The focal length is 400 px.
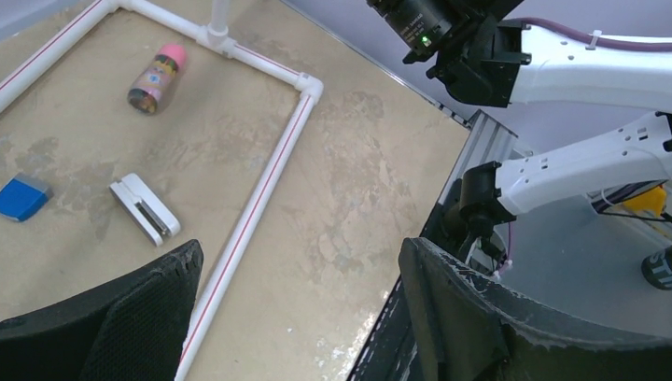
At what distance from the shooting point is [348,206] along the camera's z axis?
0.64m

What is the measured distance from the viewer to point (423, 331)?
0.441 ft

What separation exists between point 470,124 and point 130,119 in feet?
2.10

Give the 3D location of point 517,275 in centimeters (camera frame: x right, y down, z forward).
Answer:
(30.3, 14.3, 67.5)

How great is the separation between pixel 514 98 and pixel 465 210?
0.22m

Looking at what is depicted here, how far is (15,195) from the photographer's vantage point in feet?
1.57

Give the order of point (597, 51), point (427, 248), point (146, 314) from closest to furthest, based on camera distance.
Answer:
point (146, 314) → point (427, 248) → point (597, 51)

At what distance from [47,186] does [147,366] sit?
51.8 centimetres

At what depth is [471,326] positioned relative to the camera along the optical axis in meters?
0.09

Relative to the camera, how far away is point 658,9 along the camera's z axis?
57.1cm

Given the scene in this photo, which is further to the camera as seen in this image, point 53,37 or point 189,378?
point 53,37

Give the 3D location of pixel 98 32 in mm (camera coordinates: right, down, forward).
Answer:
(-393, -261, 644)

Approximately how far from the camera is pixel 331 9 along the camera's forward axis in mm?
833

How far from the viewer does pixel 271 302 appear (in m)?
0.54

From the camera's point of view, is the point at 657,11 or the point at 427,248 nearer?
the point at 427,248

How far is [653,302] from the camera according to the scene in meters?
0.74

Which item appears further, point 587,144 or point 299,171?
point 299,171

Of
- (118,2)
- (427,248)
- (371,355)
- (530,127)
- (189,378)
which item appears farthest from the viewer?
(530,127)

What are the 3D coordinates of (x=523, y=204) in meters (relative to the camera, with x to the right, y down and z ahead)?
(0.247, 0.018, 0.531)

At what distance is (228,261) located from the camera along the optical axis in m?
0.54

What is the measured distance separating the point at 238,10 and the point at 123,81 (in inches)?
10.80

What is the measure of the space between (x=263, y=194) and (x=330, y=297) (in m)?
0.18

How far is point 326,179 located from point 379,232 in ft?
0.39
